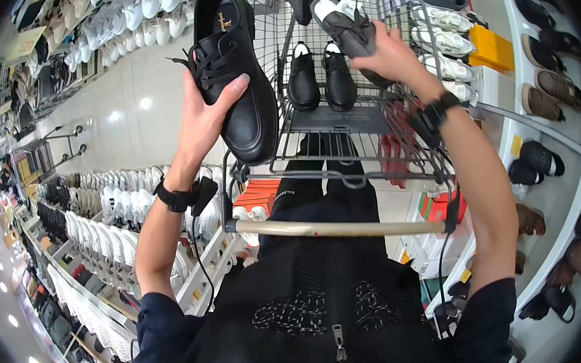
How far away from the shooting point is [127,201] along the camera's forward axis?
1146 mm

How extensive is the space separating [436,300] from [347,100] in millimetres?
1219

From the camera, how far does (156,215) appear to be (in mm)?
282

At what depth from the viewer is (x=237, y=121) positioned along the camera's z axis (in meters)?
0.28

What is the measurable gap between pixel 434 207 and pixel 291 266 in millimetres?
1238

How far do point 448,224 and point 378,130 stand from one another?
0.969 feet

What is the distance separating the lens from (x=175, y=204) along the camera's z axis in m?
0.29

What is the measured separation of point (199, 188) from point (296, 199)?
33.2cm

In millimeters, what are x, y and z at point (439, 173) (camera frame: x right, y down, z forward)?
(321, -17, 378)

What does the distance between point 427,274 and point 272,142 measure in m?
1.43

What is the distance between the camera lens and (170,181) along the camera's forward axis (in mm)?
273

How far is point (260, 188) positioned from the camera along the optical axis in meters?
1.30

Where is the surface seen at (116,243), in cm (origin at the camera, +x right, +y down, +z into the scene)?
(-79.6, 28.3, 70.6)

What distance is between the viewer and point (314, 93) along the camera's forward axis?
0.61 meters

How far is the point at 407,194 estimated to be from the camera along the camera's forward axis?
1.64 metres

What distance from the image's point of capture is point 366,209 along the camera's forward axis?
56.0 centimetres

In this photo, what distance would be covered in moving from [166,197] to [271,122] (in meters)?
0.19

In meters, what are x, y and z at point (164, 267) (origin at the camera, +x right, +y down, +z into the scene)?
(-0.217, 0.150, 0.302)
